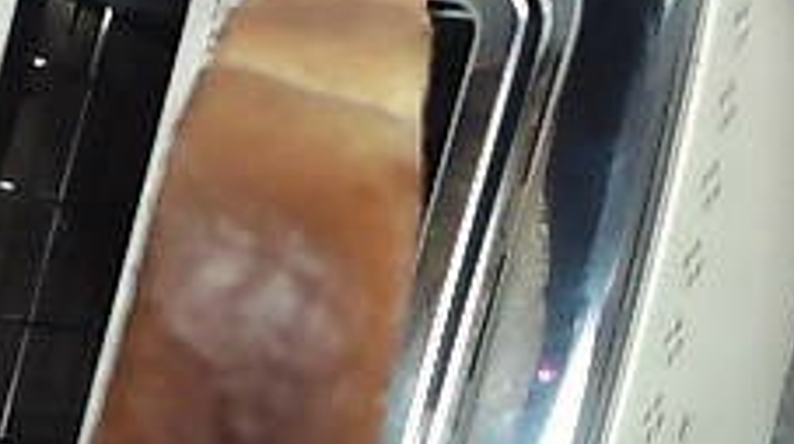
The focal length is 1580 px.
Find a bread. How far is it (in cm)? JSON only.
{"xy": [243, 403], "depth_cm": 9.2}
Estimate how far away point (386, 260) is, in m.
0.095
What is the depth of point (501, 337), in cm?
24.6
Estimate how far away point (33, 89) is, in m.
0.314
